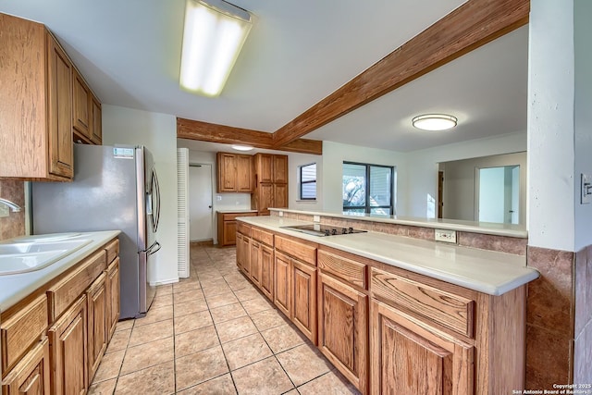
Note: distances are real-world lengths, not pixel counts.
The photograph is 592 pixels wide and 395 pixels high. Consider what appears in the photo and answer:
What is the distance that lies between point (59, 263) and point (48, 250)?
27.6 inches

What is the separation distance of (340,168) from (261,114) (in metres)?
2.22

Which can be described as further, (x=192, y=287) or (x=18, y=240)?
(x=192, y=287)

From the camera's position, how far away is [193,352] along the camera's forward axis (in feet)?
5.53

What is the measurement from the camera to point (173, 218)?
9.96 feet

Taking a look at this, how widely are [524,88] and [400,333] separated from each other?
110 inches

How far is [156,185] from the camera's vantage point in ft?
8.25

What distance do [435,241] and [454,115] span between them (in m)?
2.43

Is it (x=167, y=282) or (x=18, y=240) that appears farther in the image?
(x=167, y=282)

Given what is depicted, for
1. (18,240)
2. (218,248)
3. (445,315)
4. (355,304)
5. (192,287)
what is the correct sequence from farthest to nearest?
1. (218,248)
2. (192,287)
3. (18,240)
4. (355,304)
5. (445,315)

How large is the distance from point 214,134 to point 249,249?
5.81ft

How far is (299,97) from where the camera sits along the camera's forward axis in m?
2.53

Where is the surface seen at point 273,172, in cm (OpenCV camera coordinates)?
(-55, -60, 545)

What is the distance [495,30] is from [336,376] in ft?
7.31

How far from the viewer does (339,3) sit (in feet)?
4.22

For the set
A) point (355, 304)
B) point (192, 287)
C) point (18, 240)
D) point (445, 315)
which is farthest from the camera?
point (192, 287)

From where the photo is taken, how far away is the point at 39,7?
1.32 m

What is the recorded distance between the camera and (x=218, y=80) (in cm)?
207

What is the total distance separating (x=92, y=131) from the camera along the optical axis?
235 centimetres

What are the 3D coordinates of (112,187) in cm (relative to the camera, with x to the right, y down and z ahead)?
(-162, -9, 199)

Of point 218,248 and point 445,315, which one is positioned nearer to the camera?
point 445,315

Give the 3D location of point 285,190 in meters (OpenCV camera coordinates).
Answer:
(-0.27, -0.18, 5.65)

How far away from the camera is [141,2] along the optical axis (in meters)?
1.29
